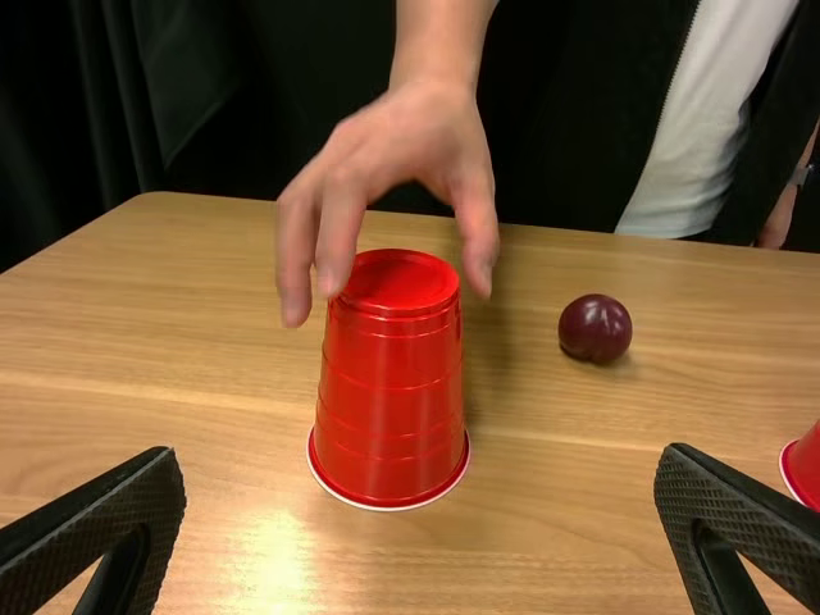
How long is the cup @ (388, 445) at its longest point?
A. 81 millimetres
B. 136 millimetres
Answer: B. 136 millimetres
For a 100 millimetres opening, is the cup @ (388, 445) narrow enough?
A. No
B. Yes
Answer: B. Yes
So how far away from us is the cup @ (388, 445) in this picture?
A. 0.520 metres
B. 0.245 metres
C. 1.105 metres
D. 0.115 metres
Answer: B. 0.245 metres
